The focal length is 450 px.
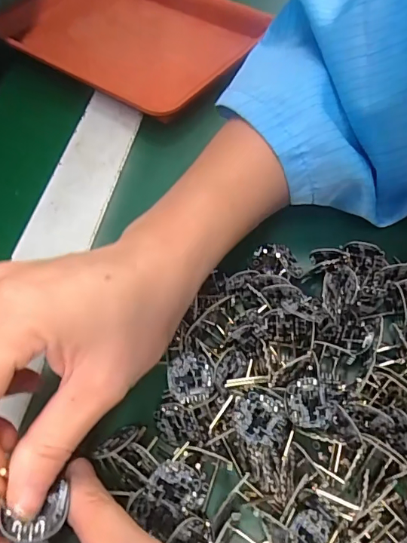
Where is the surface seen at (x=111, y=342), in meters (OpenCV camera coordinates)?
(-0.035, 0.027, 0.171)

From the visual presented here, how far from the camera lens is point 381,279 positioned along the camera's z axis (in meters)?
0.251

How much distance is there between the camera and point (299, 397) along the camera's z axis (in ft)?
0.687

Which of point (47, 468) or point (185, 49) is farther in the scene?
point (185, 49)

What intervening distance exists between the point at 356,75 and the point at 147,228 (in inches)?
5.57

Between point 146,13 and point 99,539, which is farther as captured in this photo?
point 146,13

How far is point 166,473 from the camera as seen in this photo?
193mm

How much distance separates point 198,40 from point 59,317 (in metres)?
0.345

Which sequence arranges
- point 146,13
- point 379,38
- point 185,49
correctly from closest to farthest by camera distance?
point 379,38, point 185,49, point 146,13

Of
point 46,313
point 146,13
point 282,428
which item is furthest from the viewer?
point 146,13

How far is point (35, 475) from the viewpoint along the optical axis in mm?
163

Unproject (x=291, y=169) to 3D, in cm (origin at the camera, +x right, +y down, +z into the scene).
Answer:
(4.9, -5.6, 24.6)

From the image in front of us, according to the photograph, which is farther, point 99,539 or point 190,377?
point 190,377

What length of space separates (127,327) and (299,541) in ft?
0.361

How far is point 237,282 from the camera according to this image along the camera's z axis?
254mm

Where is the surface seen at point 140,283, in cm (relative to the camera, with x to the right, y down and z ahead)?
(-2.5, 0.5, 18.1)

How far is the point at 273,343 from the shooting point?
0.245 meters

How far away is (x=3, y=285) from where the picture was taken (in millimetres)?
154

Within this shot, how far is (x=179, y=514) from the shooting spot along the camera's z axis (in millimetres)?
193

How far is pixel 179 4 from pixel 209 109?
0.169 meters

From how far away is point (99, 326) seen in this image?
0.548 ft

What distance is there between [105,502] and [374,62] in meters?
0.245
